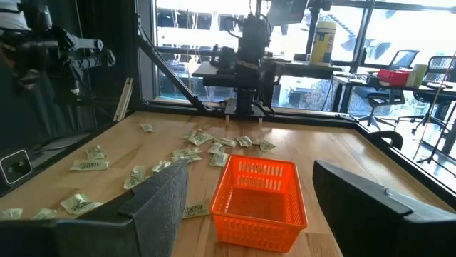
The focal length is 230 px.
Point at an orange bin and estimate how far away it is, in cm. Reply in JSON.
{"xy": [257, 205], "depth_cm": 37.0}
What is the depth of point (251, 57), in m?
0.578
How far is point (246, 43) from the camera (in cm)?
57.0
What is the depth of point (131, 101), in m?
0.743
